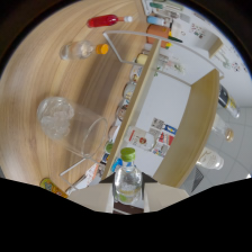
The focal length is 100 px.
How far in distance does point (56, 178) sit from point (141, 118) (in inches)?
73.86

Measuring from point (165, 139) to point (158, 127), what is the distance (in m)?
0.319

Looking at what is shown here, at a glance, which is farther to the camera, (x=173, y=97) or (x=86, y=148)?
(x=173, y=97)

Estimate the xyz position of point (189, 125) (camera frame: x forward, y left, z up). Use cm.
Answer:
(24.8, -18.8, 0.4)

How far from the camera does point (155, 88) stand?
1863 mm

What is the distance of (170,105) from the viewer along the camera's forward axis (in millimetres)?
1844

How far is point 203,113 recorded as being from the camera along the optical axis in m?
0.185

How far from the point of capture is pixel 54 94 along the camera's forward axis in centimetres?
15.7

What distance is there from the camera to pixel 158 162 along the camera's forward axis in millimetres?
2026

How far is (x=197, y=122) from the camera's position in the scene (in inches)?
8.07

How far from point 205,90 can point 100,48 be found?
0.270 meters

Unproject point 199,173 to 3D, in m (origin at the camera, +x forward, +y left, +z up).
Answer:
(1.509, -1.632, -1.047)

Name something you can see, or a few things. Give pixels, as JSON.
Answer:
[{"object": "green-capped bottle", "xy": [127, 179]}, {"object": "ice-filled glass", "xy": [70, 128]}]

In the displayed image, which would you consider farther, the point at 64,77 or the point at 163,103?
the point at 163,103

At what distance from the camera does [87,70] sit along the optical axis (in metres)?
0.218

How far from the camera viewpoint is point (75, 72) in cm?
18.5

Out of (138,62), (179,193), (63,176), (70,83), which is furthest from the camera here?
(138,62)

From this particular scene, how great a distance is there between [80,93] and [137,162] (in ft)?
6.960
